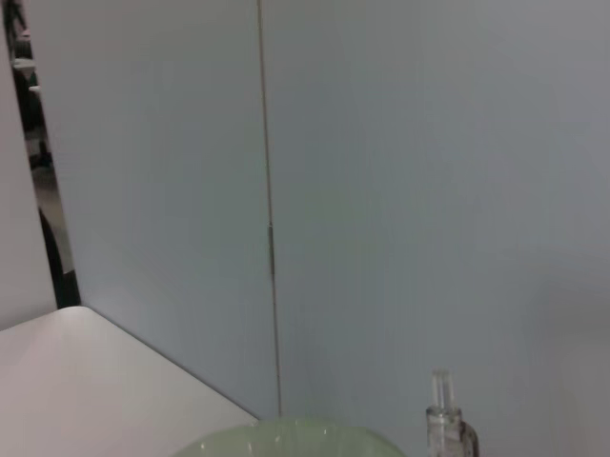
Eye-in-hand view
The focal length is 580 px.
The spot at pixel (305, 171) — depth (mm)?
422 mm

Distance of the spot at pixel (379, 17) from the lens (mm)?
341 mm

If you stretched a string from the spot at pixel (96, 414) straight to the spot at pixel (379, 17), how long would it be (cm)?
46.3 cm

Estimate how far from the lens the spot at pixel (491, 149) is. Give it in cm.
31.7 cm

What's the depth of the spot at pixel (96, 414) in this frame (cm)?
57.7 cm

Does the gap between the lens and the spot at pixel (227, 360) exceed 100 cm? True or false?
false

